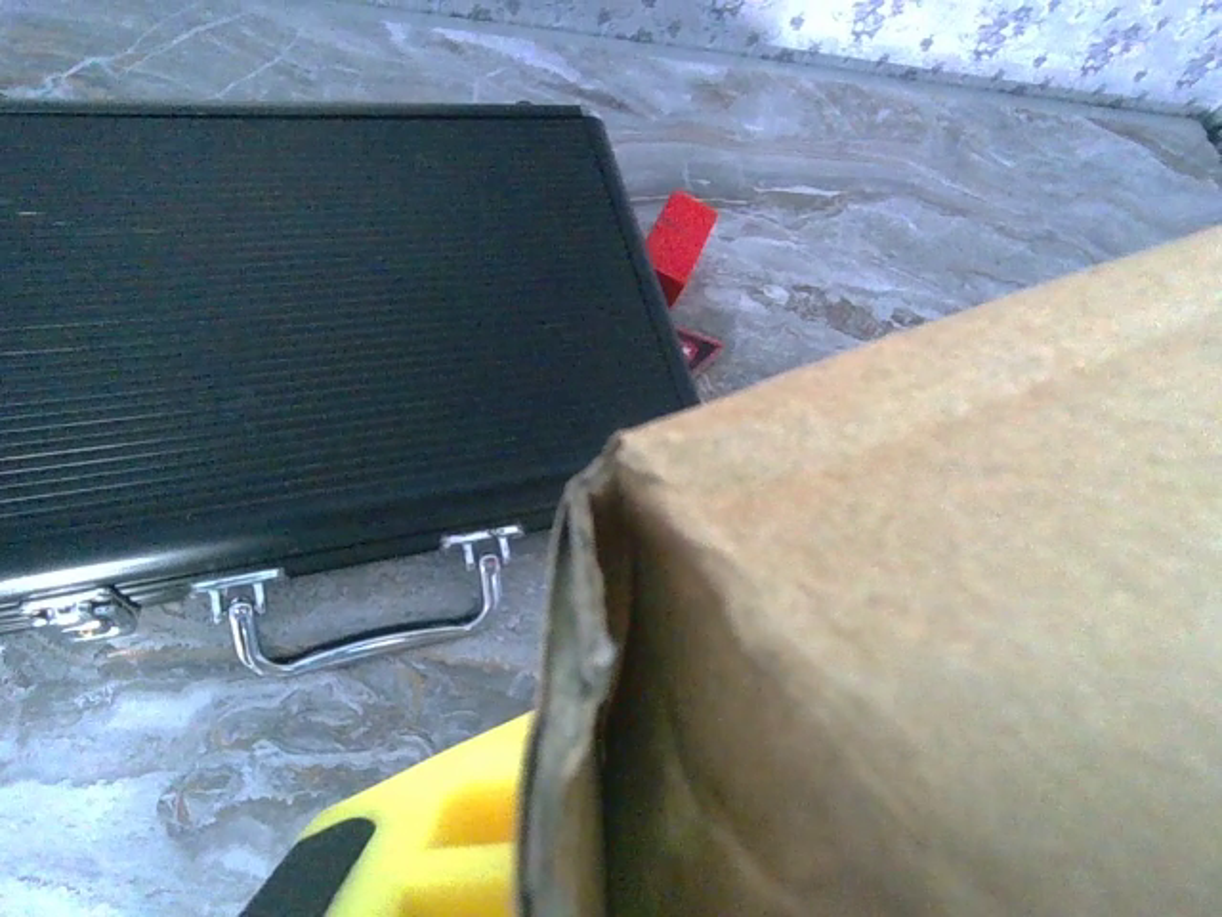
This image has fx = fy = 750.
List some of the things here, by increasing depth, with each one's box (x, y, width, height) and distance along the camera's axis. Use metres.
- black briefcase: [0, 103, 695, 571], 0.281 m
- red block: [647, 191, 69, 115], 0.408 m

